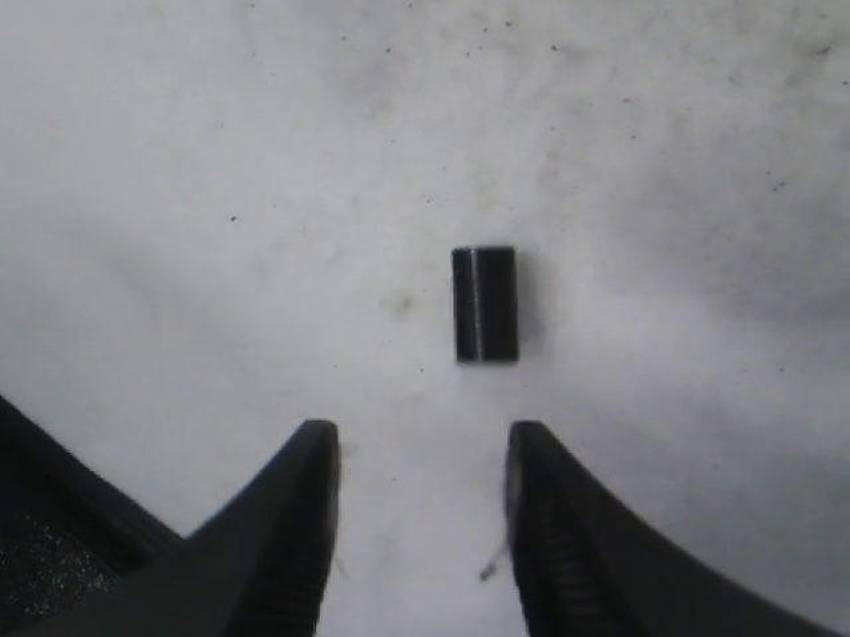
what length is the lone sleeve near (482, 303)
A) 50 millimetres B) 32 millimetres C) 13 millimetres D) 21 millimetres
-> B)
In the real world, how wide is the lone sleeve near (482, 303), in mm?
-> 18 millimetres
